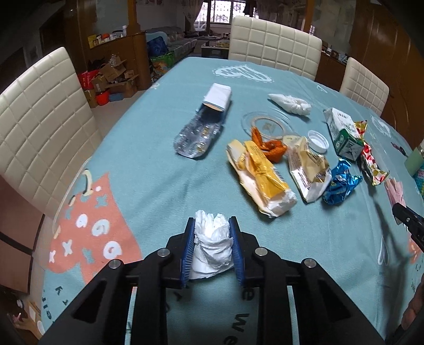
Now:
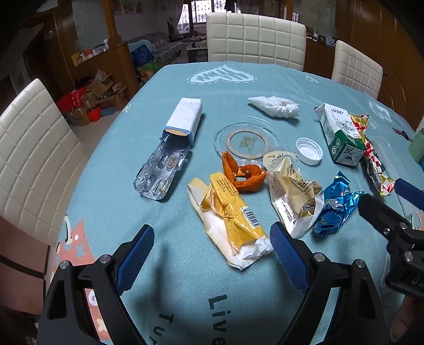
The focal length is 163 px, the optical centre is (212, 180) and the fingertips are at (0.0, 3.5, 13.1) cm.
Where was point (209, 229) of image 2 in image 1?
[243, 182]
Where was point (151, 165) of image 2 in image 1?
[188, 130]
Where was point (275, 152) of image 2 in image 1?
[292, 136]
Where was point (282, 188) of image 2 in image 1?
[300, 160]
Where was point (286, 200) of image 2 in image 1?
[302, 171]
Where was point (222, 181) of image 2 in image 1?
[254, 147]
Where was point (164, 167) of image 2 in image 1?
[198, 134]
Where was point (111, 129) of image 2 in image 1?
[140, 100]
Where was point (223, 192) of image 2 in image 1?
[255, 155]
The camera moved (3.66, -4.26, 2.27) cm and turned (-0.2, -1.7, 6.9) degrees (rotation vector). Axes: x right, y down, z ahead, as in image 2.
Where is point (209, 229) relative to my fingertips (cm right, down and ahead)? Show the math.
Match in image 1: (243, 182)
Lens distortion: small
With the camera's turn undone = (243, 182) rotated by (0.2, 1.7, -6.9) degrees = (248, 177)
Parallax in y = 177 - 229 = -52 px
Pixels from centre = 177 - 180 = -3 px
Depth = (focal length * move down - pixels from centre * move ahead) / parallax = (163 * (-4.26) - (-3) * 2.27) / (-52) = (-694.38 - (-6.81)) / (-52) = -687.57 / (-52) = 13.2 cm
Right of the camera = (x - centre x) * depth / focal length = (209 - 212) * 13.2 / 163 = -0.2 cm
Down from the camera = (y - centre y) * depth / focal length = (229 - 180) * 13.2 / 163 = 4.0 cm
From the fingertips = (right, down, depth) - fingertips = (-0.2, 4.0, 13.2) - (0.0, 3.5, 13.1) = (-0.2, 0.5, 0.1) cm
Between the fingers? yes
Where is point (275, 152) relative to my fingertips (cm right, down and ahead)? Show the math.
Match in image 1: (292, 136)
Lens distortion: too large to triangulate
Depth: about 17.1 cm
Right of the camera: about 7.1 cm
Down from the camera: about -3.1 cm
From the fingertips = (right, down, depth) - fingertips = (7.1, -3.1, 17.1) - (0.0, 3.5, 13.1) = (7.1, -6.6, 4.0) cm
Between the fingers? no
